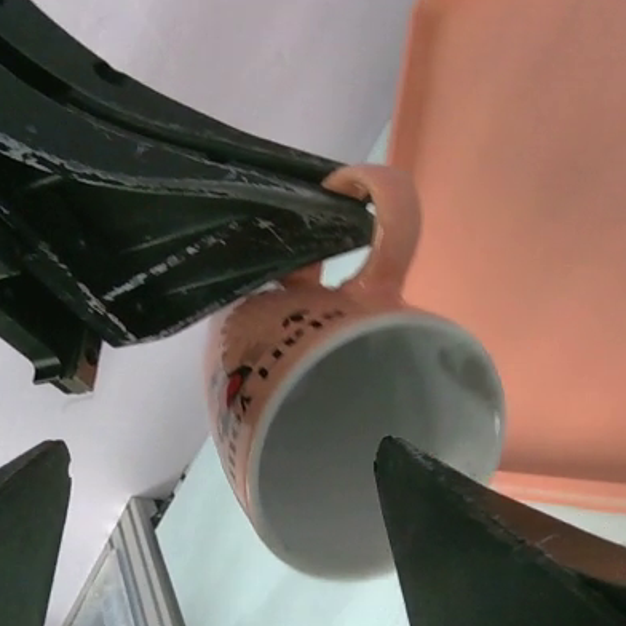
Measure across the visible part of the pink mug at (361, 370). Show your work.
Real span ≈ 6.5 cm
Edges: (215, 437), (459, 327)
Span in pixels = √((459 - 215)² + (437 - 327)²) = 268 px
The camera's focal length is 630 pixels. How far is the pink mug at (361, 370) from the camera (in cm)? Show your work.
Depth = focal length · real span / span in pixels = 630 · 6.5 / 268 = 15.3 cm
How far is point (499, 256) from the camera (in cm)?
36.9
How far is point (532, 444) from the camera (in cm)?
32.6
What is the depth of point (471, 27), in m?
0.426
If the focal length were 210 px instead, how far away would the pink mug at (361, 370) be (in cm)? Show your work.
Depth = focal length · real span / span in pixels = 210 · 6.5 / 268 = 5.1 cm
